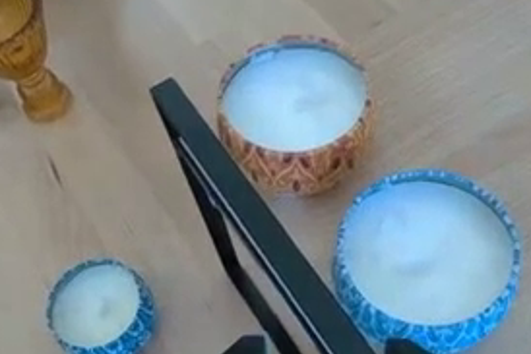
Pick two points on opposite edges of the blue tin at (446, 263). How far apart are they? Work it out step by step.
Actual size ≈ 6.0 cm
Edges: (334, 256), (522, 268)
Apparent size = √((522 - 334)² + (268 - 256)²) = 188 px
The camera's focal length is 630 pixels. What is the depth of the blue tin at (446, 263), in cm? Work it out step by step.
Depth = focal length × actual size / apparent size = 630 × 6.0 / 188 = 20.1 cm
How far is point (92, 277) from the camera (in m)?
0.386
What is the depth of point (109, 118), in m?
0.477
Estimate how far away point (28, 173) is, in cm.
46.4
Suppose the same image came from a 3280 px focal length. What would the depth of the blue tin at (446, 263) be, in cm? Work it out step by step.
Depth = focal length × actual size / apparent size = 3280 × 6.0 / 188 = 104.7 cm
